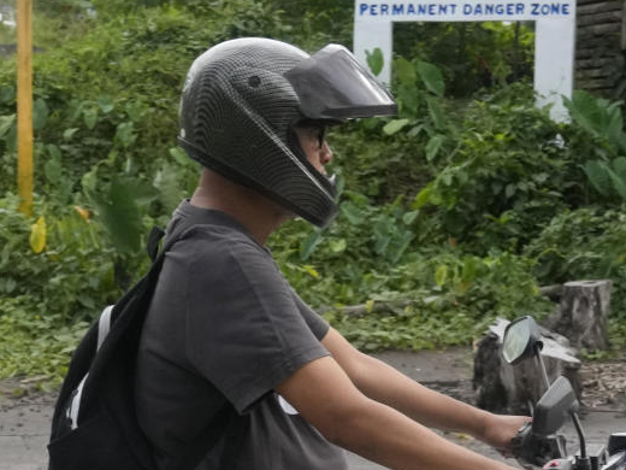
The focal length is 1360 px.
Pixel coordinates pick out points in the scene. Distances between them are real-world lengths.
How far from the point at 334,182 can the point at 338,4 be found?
420 inches

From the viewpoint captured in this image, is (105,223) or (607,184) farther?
(607,184)

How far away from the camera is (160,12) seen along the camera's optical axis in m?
13.7

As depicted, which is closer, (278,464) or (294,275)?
(278,464)

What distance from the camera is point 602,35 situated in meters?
11.8

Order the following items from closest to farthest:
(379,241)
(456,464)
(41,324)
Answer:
(456,464)
(41,324)
(379,241)

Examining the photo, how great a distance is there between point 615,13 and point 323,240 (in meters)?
3.71

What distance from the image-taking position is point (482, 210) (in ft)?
33.1

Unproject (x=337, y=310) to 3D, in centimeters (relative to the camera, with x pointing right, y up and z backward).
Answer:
(15, -47, -840)

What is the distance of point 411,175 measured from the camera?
11.0 metres

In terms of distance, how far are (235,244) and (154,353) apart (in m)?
0.24

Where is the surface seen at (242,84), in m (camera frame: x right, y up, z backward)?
(-0.13, 0.27, -2.45)

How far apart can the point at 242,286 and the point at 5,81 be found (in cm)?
984

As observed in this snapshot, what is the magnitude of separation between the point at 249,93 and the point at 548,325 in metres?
5.72

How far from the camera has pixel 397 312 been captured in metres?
8.41

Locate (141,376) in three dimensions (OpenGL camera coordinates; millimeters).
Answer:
(-306, -252, -2416)

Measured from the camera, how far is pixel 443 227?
1008 cm

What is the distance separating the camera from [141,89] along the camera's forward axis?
11829mm

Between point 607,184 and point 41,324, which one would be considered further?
point 607,184

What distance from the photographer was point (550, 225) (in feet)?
31.3

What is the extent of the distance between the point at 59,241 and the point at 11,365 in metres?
1.56

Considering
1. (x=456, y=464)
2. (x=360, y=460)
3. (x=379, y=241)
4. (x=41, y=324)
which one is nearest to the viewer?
(x=456, y=464)

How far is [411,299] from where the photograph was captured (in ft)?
28.0
